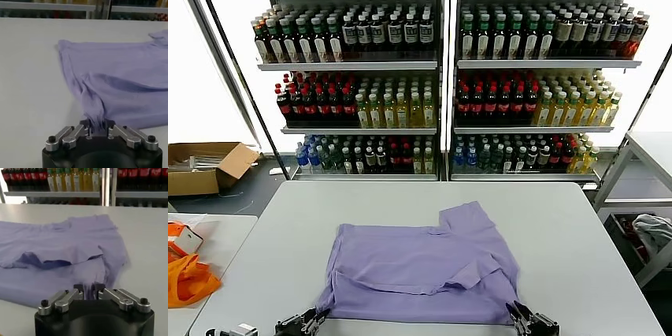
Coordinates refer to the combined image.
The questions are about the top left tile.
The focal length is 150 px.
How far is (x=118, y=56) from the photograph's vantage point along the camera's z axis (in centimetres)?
40.6

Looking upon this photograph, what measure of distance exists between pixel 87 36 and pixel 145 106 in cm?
31.5

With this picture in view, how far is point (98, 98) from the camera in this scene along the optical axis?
0.262m

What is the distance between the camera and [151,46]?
0.470 meters

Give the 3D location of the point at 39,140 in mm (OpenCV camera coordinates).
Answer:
(-61, 77, 206)

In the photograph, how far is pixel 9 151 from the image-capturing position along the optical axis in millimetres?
193

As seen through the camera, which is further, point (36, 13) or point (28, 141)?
point (36, 13)

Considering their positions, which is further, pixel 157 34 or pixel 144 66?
pixel 157 34

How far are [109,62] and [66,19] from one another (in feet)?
1.054

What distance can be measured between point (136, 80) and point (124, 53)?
0.398 feet

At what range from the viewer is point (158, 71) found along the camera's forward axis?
366 millimetres

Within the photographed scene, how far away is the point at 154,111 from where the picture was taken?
0.267 meters

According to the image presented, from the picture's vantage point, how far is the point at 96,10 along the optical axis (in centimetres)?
109.8

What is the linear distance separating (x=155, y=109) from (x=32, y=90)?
0.230 meters

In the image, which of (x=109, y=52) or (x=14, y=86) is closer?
(x=14, y=86)

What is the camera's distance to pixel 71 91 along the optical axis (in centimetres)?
29.1

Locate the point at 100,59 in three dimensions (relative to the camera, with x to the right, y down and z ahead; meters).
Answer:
(0.041, -0.061, 0.382)

